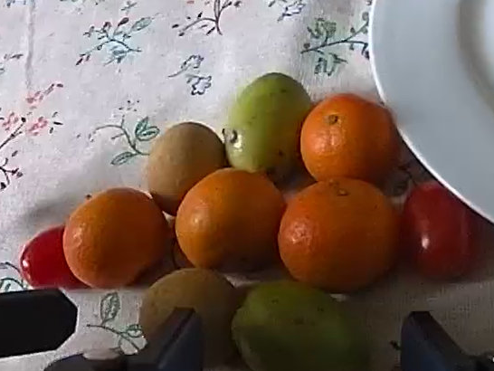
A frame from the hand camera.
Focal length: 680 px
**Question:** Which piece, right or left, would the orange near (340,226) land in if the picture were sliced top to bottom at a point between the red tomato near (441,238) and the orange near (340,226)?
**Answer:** Left.

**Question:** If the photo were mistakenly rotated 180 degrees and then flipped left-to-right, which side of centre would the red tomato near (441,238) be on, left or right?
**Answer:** Right.

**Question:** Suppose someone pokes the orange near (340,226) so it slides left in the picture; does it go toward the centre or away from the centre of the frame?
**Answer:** Toward the centre.

